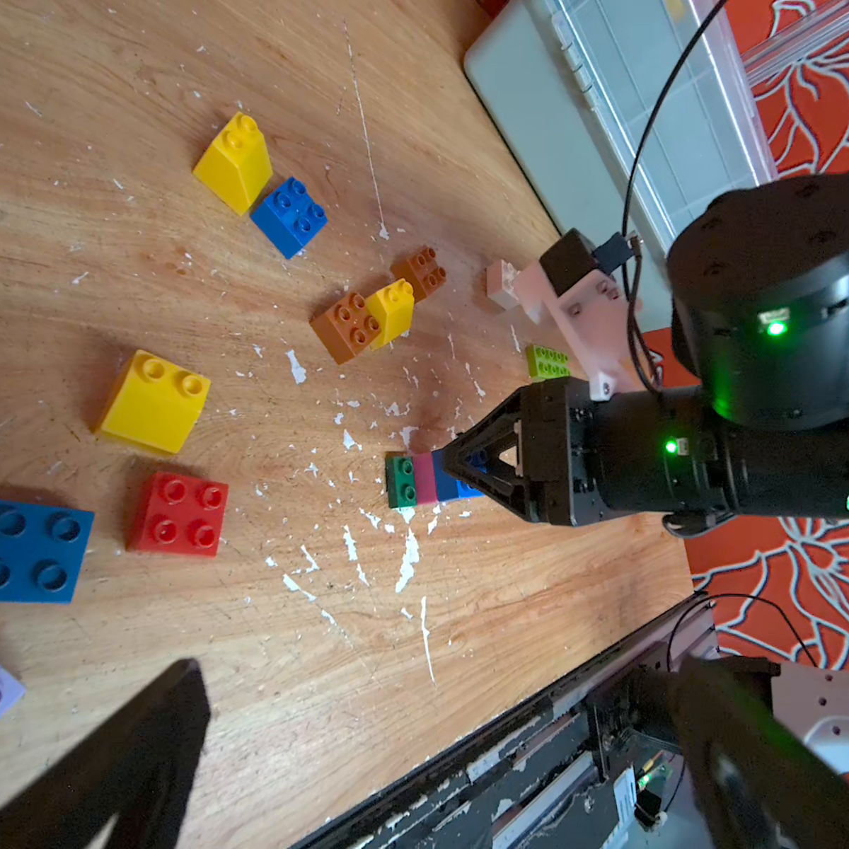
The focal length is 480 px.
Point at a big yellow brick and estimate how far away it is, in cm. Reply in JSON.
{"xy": [154, 404], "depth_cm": 20.2}
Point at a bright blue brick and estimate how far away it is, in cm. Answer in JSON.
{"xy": [290, 218], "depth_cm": 28.2}
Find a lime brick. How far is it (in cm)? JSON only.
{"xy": [547, 361], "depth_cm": 48.8}
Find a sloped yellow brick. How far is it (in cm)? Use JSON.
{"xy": [235, 162], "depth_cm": 25.2}
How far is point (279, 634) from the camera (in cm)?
24.5
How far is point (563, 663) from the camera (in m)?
0.418
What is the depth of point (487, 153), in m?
0.511
